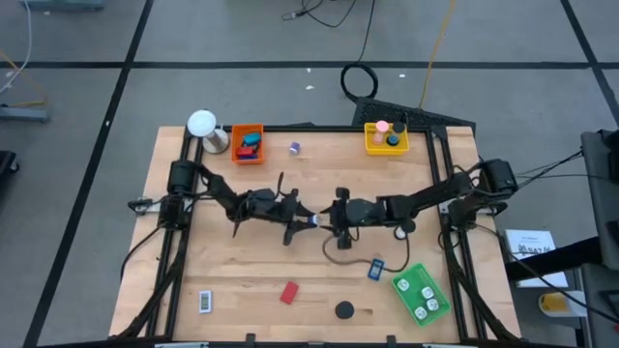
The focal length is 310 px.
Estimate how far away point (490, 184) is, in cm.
68.4
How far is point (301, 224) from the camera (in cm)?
94.9
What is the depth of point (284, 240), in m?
0.905
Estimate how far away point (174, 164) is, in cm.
71.8
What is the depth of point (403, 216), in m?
0.781
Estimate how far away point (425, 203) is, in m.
0.745
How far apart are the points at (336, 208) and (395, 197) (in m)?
0.157
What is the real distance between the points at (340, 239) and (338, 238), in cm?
0.6
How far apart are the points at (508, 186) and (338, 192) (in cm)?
41.5
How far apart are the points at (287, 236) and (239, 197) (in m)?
0.182
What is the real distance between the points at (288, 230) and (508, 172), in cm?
57.8
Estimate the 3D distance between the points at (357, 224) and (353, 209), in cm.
8.2
